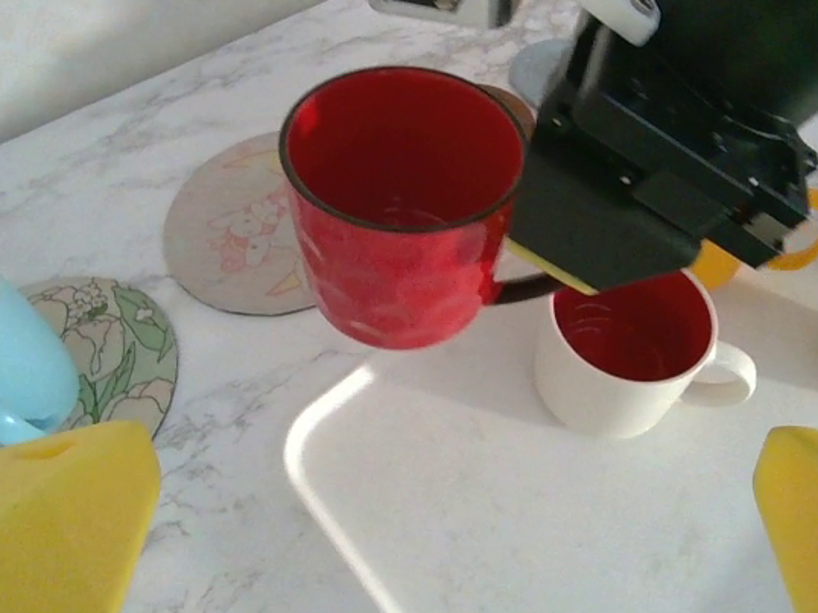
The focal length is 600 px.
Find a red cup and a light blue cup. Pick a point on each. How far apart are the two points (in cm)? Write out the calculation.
Red cup: pixel (406, 198), depth ≈ 28.6 cm
Light blue cup: pixel (3, 350), depth ≈ 28.9 cm
Gap across the image ≈ 21.1 cm
Depth gap = 28.9 − 28.6 = 0.3 cm
Distance = √(gap across the image² + depth gap²) = √(21.1² + 0.3²) = 21.1 cm
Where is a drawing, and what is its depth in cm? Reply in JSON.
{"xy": [239, 221], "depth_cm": 44.5}
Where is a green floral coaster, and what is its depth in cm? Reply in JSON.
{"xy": [117, 350], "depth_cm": 38.3}
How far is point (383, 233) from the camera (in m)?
0.19
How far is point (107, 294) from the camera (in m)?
0.41
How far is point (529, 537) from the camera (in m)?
0.32
